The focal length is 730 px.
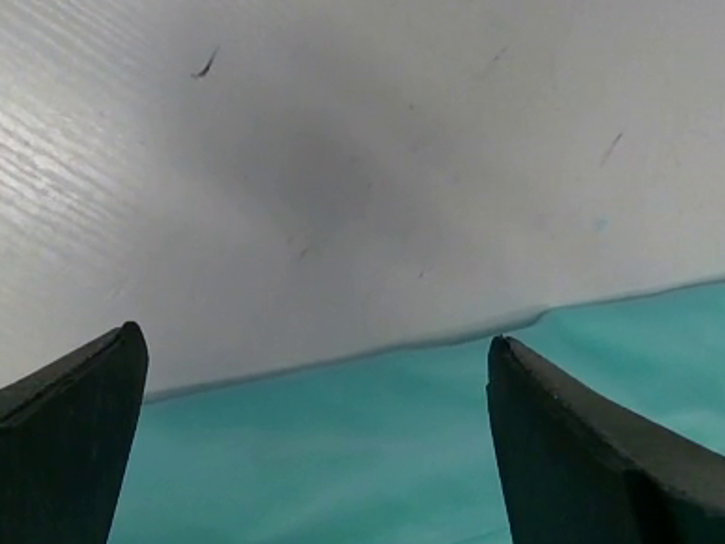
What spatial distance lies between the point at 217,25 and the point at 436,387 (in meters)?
0.173

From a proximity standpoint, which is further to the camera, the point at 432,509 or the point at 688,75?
the point at 432,509

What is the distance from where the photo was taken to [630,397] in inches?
13.51

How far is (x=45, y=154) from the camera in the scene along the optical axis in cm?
25.4

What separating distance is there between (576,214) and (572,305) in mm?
42

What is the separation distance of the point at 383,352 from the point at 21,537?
0.736ft

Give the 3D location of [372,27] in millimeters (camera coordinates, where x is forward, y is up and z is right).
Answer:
(263, 89, 4)

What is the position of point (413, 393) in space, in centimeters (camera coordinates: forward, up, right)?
(31.8, -5.2, 2.2)

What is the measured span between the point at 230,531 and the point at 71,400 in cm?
23.2

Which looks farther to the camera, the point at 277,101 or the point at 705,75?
the point at 705,75

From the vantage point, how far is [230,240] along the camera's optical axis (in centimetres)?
28.0

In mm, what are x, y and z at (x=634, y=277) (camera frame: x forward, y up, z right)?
(326, -2, 120)

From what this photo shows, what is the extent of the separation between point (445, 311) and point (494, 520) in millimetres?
117

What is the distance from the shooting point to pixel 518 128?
289 mm

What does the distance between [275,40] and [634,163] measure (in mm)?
157

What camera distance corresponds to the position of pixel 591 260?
12.55 inches

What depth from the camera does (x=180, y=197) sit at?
0.270 metres

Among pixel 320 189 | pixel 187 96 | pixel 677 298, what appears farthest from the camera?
pixel 677 298

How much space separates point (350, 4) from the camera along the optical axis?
25.9cm

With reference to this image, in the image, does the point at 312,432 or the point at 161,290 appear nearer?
the point at 161,290

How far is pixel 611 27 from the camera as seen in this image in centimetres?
28.3

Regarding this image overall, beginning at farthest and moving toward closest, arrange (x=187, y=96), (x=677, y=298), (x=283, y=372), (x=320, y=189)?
(x=677, y=298)
(x=283, y=372)
(x=320, y=189)
(x=187, y=96)

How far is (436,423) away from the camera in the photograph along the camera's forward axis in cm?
32.9
